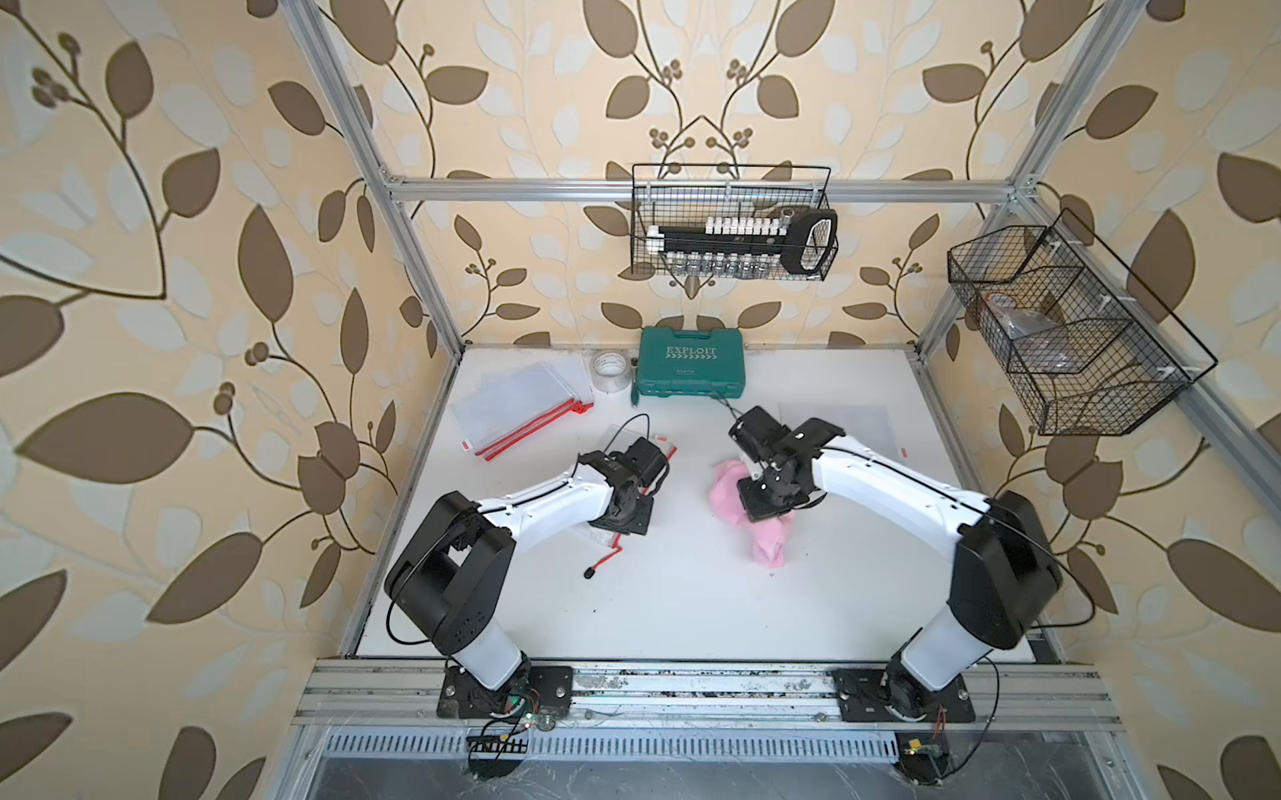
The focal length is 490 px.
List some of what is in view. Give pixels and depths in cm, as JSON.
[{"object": "stack of mesh document bags", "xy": [493, 419], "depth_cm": 108.7}, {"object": "clear plastic bag in basket", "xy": [1041, 343], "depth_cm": 71.3}, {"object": "clear tape roll", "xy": [610, 371], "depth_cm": 117.8}, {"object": "black socket holder rail", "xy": [718, 246], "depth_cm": 85.7}, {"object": "green plastic tool case", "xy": [672, 363], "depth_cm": 113.5}]
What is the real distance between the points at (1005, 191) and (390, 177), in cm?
115.4
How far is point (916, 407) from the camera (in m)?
1.122
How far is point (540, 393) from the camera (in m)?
1.159
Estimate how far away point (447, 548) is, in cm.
51.1
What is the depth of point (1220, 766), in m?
0.607
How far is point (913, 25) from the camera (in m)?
0.744
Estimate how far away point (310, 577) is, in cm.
77.2
